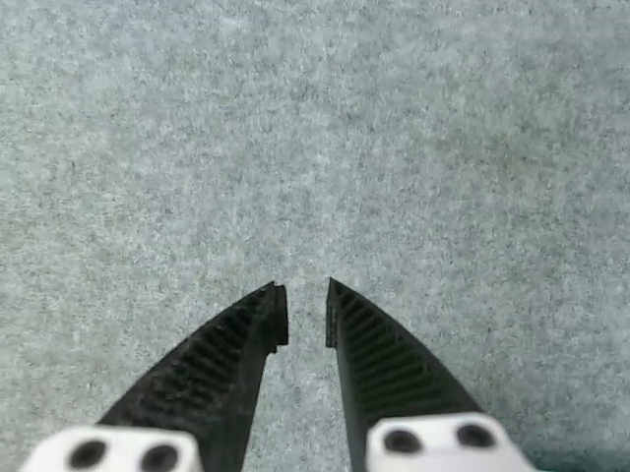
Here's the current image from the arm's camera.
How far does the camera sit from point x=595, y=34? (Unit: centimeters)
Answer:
about 24.3 centimeters
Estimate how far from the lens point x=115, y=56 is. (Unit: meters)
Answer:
about 0.261 meters
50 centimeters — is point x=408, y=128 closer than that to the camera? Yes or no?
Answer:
yes
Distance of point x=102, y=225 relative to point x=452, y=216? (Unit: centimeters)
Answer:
about 20.3 centimeters
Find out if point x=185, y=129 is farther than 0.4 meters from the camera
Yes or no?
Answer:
no
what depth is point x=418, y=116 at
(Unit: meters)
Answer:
about 0.252 meters
